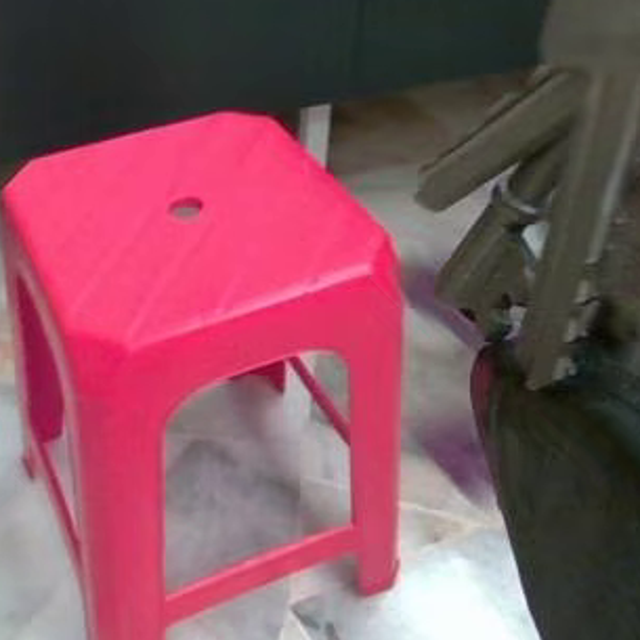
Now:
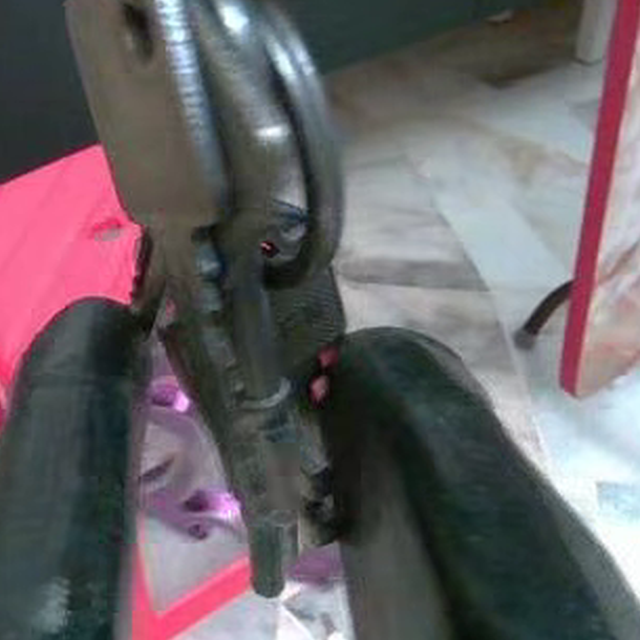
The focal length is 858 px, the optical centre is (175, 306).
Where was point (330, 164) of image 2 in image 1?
moved
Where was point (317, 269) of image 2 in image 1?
moved
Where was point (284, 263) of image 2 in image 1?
moved
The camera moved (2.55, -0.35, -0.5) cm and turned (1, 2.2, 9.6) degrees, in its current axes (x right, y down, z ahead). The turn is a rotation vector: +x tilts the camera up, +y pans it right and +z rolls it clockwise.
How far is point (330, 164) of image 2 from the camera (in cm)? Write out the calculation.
Match in image 1: it moved, so can't triangulate
Estimated depth ~ 7.6 cm
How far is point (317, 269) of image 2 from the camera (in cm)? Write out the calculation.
Match in image 1: it moved, so can't triangulate
Estimated depth ~ 8.4 cm
